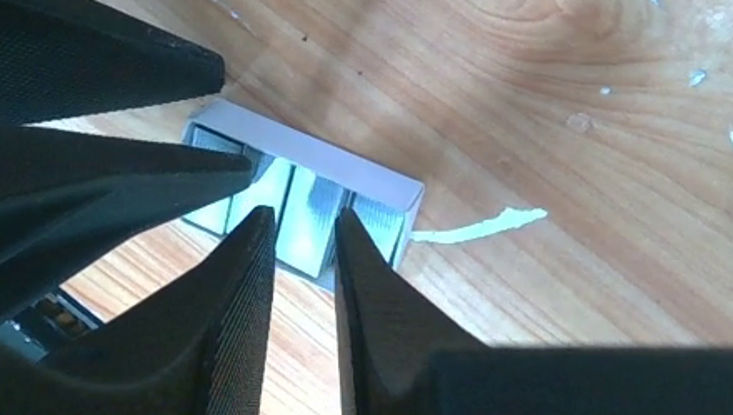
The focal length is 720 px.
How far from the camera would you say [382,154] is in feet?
0.539

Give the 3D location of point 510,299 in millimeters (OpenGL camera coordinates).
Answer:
(33, -21, -171)

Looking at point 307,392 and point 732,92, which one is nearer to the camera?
point 732,92

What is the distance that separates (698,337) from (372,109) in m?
0.085

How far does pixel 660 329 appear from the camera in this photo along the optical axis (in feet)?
0.529

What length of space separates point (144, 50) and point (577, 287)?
10.6cm

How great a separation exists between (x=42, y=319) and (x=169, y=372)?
0.668 ft

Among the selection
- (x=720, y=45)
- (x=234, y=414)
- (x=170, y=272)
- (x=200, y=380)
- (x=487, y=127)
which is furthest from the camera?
(x=170, y=272)

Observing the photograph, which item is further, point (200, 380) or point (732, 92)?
point (732, 92)

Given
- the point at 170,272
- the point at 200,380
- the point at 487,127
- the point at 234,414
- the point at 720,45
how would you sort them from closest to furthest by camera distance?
the point at 200,380 → the point at 234,414 → the point at 720,45 → the point at 487,127 → the point at 170,272

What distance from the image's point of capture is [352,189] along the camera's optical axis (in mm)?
159

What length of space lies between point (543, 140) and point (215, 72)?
0.073 meters

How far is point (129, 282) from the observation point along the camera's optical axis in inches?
8.48

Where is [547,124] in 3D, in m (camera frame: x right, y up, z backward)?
(0.037, 0.017, -0.147)

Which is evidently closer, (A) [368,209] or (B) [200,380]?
(B) [200,380]

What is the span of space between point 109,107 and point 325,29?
0.170ft

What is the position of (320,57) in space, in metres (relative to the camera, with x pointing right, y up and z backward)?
(-0.010, 0.034, -0.158)

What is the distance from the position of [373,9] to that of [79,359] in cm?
9.9

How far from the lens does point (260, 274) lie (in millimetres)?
117

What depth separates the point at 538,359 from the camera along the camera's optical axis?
0.035 m

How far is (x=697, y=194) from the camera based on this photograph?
0.473 feet

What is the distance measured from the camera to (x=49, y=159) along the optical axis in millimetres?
111

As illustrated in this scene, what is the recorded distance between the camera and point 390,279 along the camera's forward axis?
10.5cm
